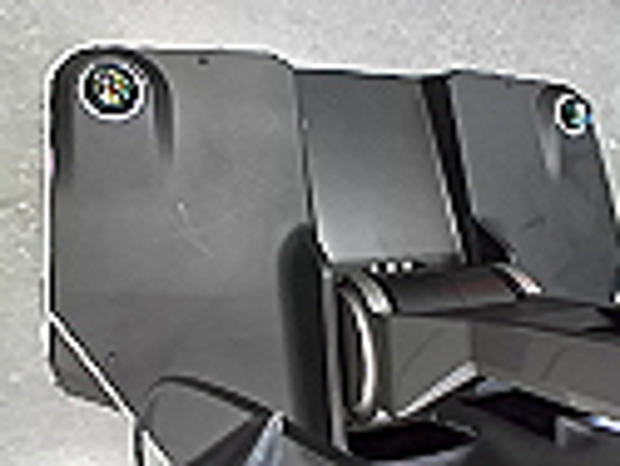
(1) Pixel (602,57) and pixel (146,369): which is further from the camera?
Solution: Pixel (602,57)
(2) What depth would a depth sensor at the camera report for pixel (186,270)?
Solution: ~41.4 cm
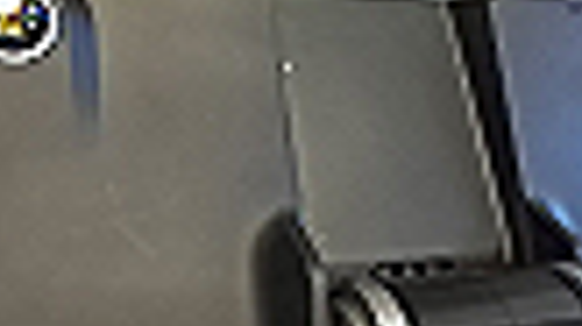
(3) What depth would a depth sensor at the camera report for pixel (24,230)?
Solution: ~40.9 cm
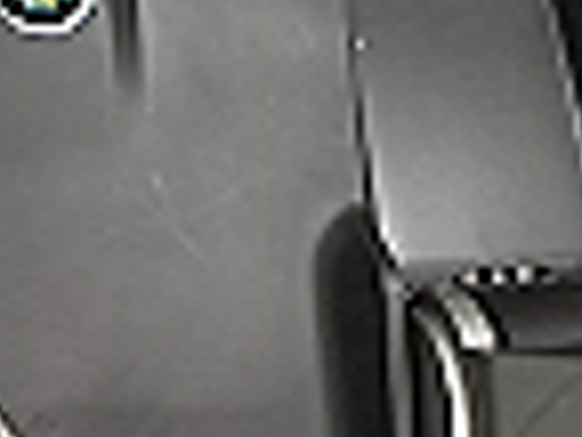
(4) What depth would a depth sensor at the camera report for pixel (286,343)?
Solution: ~41.9 cm
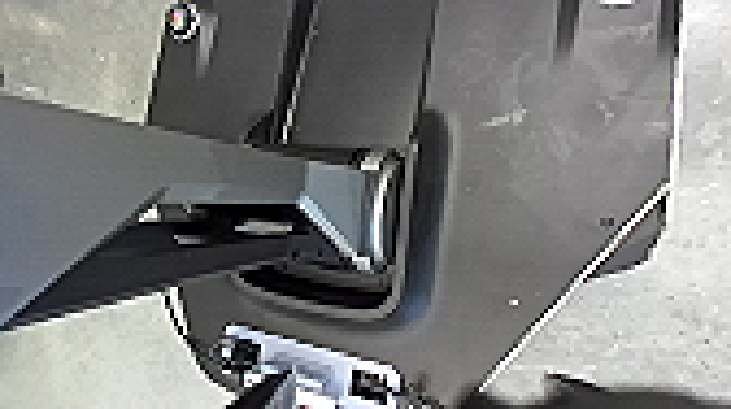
(5) What depth would a depth sensor at the camera report for pixel (41,36)?
Solution: ~109.4 cm
